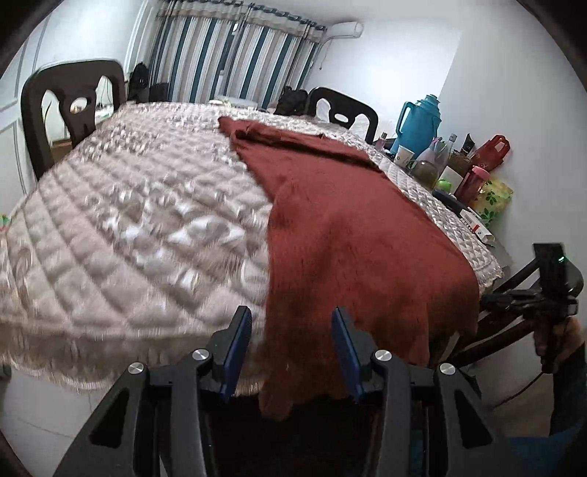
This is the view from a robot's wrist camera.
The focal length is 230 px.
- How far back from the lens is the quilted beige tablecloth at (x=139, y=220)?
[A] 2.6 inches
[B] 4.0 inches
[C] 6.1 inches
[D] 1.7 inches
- C
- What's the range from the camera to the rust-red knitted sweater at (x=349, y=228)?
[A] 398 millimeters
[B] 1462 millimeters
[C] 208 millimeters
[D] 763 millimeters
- C
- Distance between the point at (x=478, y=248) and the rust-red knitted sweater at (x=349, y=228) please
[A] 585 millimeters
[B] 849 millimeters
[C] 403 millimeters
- C
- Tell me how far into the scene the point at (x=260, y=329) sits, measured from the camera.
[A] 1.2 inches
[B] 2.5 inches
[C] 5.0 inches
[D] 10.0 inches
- C
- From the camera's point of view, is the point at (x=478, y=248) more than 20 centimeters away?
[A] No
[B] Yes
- B
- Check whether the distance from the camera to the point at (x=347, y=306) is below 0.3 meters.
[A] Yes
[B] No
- A
